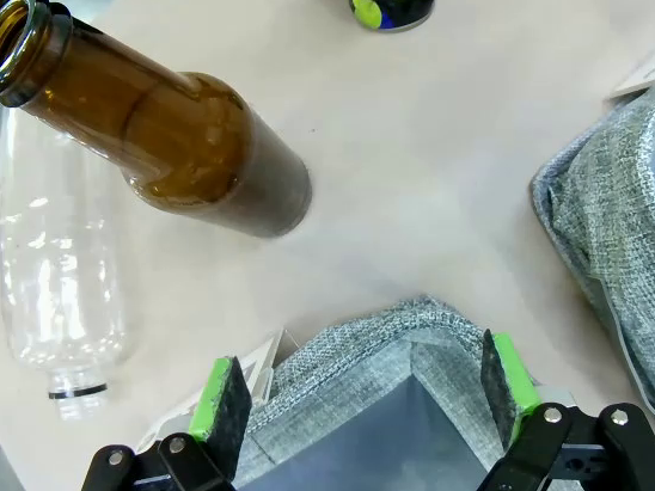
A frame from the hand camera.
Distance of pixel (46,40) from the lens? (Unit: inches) roughly 3.3 in
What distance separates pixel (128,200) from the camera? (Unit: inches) roughly 11.0 in
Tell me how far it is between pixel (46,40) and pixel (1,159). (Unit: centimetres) roughly 32.4 cm
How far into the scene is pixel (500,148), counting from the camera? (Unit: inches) roughly 9.2 in
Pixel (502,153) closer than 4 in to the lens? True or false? false
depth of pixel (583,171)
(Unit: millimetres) roughly 179 mm
